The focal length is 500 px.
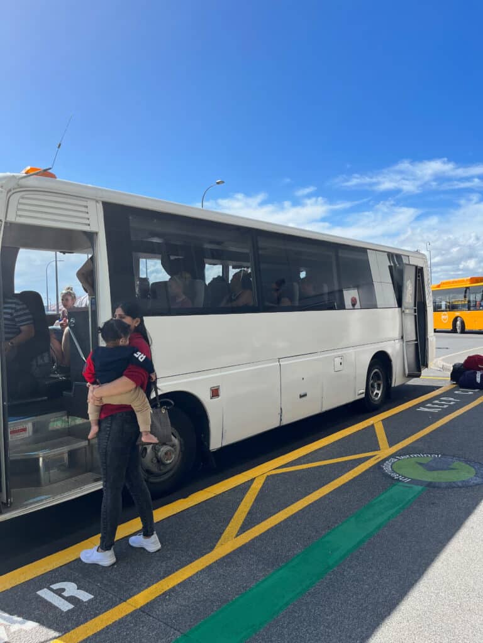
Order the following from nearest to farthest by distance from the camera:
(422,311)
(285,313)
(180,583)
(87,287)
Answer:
(180,583) → (87,287) → (285,313) → (422,311)

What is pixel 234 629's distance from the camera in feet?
9.23

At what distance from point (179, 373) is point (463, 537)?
2.76 metres

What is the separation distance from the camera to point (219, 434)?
5273 mm

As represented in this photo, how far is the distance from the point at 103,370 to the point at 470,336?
27754 millimetres

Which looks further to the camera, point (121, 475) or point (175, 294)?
point (175, 294)

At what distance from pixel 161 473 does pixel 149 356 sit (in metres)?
1.70

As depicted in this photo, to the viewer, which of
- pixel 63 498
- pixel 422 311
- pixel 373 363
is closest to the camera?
pixel 63 498

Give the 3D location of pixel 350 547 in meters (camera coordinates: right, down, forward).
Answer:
(0.81, 1.69, 3.71)

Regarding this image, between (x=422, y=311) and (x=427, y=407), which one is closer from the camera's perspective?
(x=427, y=407)

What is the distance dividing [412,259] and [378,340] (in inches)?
95.9

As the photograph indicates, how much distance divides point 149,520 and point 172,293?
2104mm

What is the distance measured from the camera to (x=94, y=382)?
11.5 ft

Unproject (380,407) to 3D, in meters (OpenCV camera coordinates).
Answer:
(2.45, 1.52, 8.77)

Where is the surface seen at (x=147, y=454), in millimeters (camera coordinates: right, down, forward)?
(-891, 1261, 4723)

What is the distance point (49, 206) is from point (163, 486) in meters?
2.79

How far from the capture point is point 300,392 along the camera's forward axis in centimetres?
649

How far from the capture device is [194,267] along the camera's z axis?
5148mm

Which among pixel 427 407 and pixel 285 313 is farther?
pixel 427 407

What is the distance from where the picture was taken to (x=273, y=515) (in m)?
4.34

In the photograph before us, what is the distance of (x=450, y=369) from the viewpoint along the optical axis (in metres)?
12.9

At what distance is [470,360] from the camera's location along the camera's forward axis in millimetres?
10844

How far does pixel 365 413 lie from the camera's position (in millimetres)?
8359
